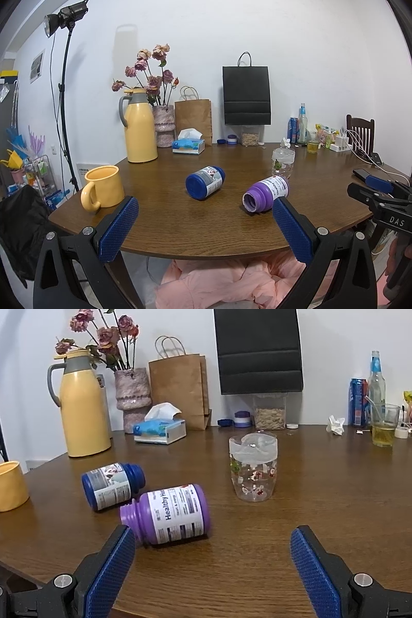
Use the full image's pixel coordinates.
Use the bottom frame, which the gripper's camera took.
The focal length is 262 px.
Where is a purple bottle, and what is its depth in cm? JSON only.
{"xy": [170, 515], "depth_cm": 27.7}
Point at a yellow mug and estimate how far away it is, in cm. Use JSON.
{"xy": [1, 487], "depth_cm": 37.0}
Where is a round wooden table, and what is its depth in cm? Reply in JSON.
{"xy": [344, 509], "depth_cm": 33.8}
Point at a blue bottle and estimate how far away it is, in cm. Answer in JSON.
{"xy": [112, 485], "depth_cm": 37.5}
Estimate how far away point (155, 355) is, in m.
0.915
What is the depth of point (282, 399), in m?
0.774
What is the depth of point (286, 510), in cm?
35.5
